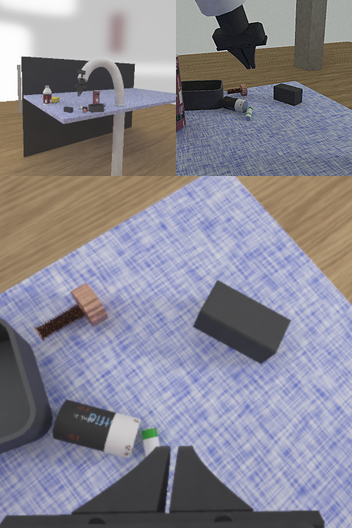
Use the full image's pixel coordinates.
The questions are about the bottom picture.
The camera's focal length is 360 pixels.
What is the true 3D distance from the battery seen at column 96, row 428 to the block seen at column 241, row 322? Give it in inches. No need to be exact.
5 in
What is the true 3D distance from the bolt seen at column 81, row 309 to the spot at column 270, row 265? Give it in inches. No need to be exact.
6 in
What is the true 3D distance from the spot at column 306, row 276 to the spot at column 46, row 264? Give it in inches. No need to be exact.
36 in
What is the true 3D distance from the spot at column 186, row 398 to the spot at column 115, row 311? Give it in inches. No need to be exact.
3 in
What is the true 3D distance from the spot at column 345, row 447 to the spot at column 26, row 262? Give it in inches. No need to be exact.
40 in
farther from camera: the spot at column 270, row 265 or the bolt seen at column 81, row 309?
The spot at column 270, row 265
